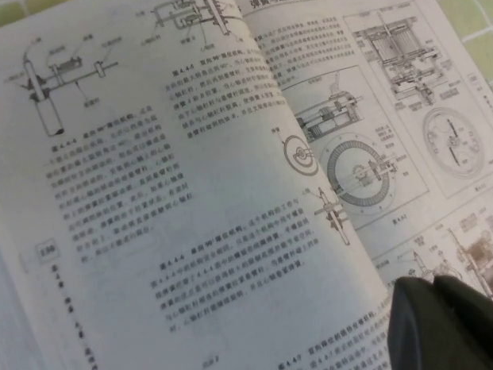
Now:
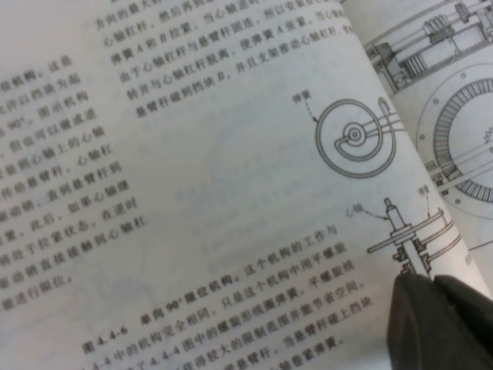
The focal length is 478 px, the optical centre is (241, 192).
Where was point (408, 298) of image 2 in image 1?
on the gripper
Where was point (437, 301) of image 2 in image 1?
on the gripper
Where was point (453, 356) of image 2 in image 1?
on the gripper
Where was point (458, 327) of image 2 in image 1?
on the gripper
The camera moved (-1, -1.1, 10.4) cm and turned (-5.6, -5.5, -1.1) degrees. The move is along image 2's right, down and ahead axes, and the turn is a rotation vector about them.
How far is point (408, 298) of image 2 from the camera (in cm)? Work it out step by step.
In image 1: it moves with the camera, so can't triangulate
Depth by eye: about 9.9 cm
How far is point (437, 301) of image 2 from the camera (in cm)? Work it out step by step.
In image 1: it moves with the camera, so can't triangulate
Depth by eye: about 9.6 cm
